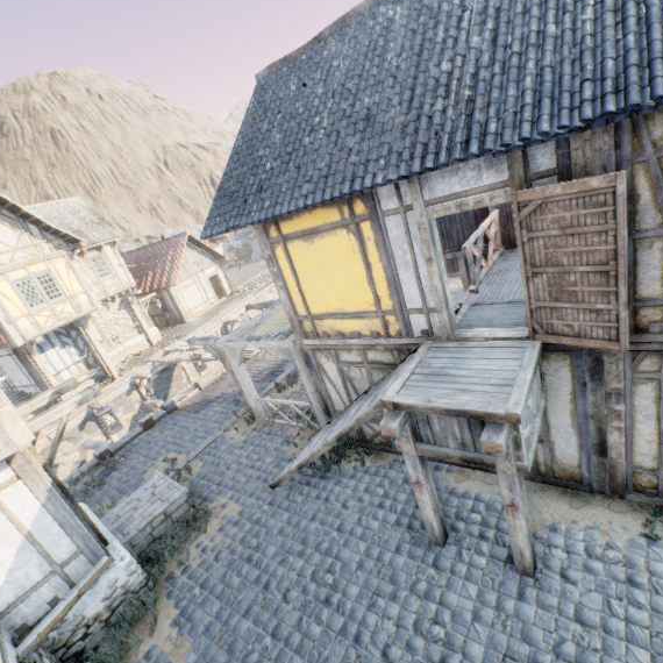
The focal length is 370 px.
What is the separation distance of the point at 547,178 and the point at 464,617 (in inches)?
242

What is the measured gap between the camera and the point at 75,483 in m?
12.0

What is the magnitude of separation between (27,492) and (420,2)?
10488 mm

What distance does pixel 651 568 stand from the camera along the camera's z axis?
5.12m

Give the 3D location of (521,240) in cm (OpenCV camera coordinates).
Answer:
(258, -123, 504)

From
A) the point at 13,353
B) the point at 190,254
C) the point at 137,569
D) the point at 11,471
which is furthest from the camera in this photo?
the point at 190,254

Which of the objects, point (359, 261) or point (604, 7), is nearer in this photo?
point (604, 7)

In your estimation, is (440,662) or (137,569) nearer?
(440,662)

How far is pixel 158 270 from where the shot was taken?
28199 mm

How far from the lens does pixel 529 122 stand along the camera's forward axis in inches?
163

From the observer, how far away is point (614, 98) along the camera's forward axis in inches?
145

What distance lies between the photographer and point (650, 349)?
16.1 feet

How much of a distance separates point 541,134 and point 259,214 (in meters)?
4.60

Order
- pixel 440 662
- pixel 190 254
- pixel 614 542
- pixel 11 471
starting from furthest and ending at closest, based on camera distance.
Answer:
pixel 190 254, pixel 11 471, pixel 614 542, pixel 440 662

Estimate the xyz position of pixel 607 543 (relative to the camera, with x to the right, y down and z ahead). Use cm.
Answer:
(421, 323, 557)

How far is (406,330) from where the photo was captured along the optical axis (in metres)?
6.92

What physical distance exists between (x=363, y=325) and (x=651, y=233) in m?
4.53

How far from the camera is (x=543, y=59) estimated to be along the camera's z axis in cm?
431

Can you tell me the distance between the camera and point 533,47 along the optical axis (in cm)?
450

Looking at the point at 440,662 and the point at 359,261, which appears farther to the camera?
the point at 359,261

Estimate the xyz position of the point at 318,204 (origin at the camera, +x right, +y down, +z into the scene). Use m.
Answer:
(-0.21, -2.03, 5.99)

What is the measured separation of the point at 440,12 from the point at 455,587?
8.99 metres

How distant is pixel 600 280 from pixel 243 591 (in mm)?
7624
